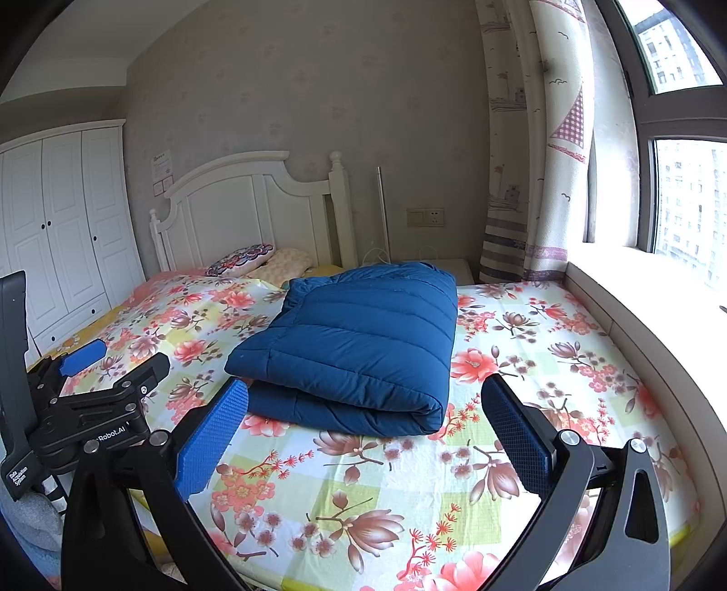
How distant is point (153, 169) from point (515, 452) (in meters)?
2.412

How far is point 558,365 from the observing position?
0.334 metres

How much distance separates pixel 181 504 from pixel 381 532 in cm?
21.7

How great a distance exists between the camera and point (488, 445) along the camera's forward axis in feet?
0.817

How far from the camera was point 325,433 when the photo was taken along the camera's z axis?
298mm

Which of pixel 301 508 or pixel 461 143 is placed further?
pixel 461 143

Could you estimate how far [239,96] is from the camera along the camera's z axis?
3.847ft

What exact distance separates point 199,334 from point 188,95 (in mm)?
1780

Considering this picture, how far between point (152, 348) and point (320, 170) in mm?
1126

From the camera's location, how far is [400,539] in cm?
17.2

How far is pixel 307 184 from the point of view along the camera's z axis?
128.3cm

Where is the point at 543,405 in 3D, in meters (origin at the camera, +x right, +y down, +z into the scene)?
(0.219, 0.130, 0.278)

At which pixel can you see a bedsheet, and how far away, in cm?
[364, 491], 22.4 cm

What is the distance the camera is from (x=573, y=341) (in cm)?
37.5

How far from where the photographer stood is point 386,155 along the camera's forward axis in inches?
46.37

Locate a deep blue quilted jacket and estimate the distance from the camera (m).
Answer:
[359,350], 0.283 m

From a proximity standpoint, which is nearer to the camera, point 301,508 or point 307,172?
point 301,508

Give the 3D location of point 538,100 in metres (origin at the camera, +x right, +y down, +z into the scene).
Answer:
(0.380, -0.440, 0.410)

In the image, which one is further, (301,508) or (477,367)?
(477,367)
